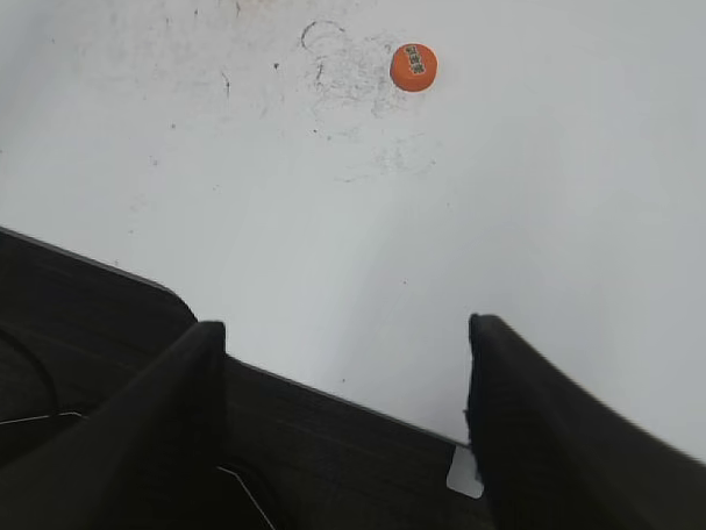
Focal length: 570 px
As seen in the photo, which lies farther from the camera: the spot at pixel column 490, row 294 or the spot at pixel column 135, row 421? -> the spot at pixel column 490, row 294
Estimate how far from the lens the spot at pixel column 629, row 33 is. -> 37.9cm
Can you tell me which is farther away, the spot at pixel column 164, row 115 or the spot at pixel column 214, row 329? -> the spot at pixel column 164, row 115
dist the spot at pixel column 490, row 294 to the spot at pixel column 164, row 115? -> 22.5cm
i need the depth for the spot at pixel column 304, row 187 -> 33.9cm
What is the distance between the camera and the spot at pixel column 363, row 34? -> 37.7cm
